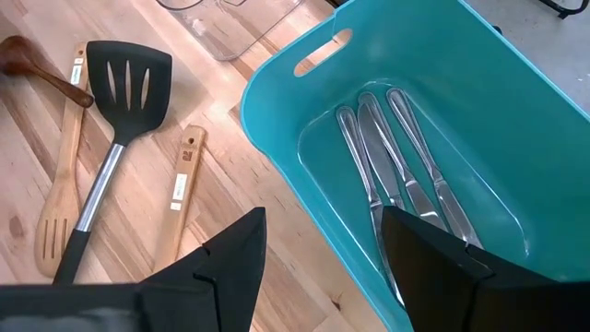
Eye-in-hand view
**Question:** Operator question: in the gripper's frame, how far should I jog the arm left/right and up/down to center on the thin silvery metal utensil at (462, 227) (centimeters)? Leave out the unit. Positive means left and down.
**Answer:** [-14.9, 10.2]

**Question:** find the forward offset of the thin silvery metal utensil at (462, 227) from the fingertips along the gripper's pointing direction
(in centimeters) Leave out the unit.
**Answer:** 15.7

